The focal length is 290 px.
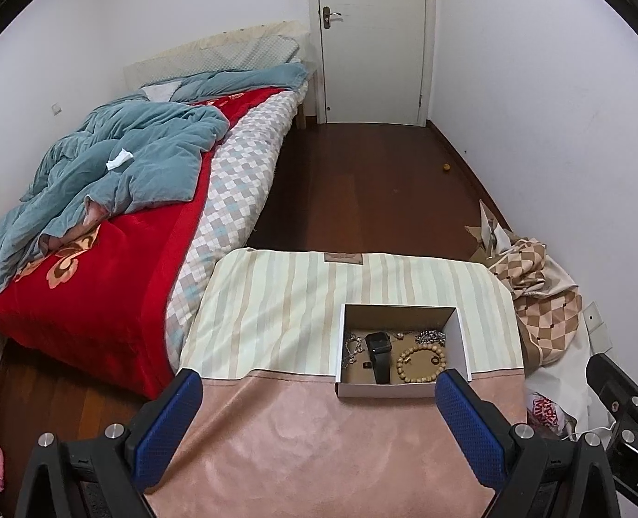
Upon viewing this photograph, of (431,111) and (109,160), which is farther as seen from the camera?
(431,111)

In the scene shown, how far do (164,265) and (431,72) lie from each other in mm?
2348

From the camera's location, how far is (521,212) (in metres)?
1.044

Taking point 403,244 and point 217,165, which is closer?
point 217,165

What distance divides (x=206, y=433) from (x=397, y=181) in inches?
60.69

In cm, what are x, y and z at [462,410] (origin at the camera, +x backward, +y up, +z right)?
(-8.1, -5.2, 5.1)

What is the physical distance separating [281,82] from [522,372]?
69.07 inches

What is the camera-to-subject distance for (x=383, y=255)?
55.4 centimetres

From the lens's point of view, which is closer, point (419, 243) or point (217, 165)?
point (217, 165)

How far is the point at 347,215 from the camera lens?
1355 mm

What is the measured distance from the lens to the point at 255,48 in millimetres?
1615

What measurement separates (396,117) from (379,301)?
219.0cm

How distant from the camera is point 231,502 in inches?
10.37

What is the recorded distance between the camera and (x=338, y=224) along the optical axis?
4.305 ft

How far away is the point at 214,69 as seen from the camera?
1.711 m

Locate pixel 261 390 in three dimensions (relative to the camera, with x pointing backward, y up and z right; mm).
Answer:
(-372, -188, -84)

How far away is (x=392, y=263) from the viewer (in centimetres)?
53.6

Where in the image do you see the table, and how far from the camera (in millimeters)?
[297,446], 325 millimeters
